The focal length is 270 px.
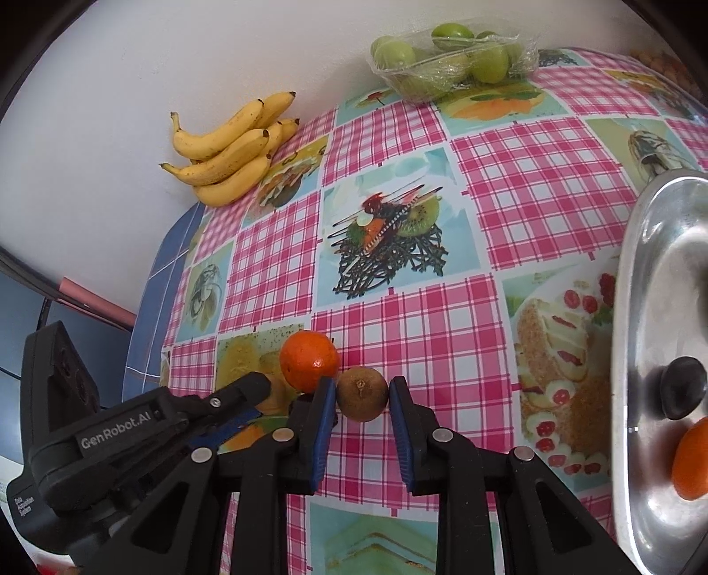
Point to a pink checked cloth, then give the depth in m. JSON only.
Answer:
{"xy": [398, 327], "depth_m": 0.155}

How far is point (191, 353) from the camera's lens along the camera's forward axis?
0.885ft

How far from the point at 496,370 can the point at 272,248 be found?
0.217m

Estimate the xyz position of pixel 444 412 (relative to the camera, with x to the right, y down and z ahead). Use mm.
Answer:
(43, 51, 125)

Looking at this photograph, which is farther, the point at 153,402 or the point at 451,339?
the point at 451,339

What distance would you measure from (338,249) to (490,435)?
16.1cm

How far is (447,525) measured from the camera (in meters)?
0.044

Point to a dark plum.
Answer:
(684, 394)

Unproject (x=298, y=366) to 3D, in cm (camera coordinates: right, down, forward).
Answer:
(-3.4, 3.0, 14.6)

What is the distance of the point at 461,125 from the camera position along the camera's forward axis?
180 mm

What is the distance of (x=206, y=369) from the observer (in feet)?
0.800

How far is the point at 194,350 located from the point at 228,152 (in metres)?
0.260

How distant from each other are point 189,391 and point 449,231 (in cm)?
30.1

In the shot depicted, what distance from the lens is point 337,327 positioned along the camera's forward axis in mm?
177

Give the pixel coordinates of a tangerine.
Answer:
(693, 460)

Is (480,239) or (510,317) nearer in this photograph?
(510,317)

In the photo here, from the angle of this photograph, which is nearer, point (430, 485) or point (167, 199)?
point (430, 485)

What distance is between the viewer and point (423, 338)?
0.145 meters

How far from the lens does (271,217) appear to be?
0.268 m

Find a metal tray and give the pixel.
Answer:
[642, 310]

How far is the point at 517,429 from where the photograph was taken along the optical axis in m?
0.104
